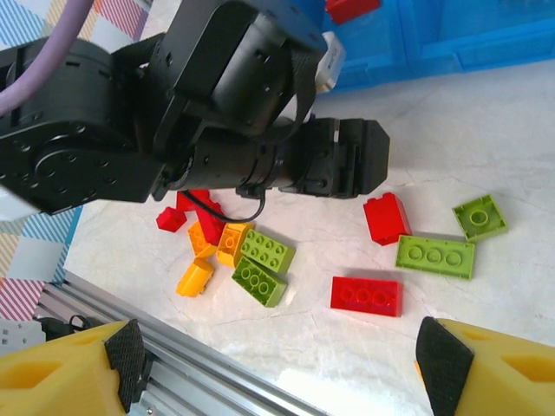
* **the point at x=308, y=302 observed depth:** 374 millimetres
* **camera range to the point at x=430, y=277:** 312 millimetres
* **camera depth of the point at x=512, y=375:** 61 millimetres
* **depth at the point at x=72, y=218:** 768 millimetres
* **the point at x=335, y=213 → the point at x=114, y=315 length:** 425 millimetres
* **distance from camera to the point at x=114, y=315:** 572 millimetres
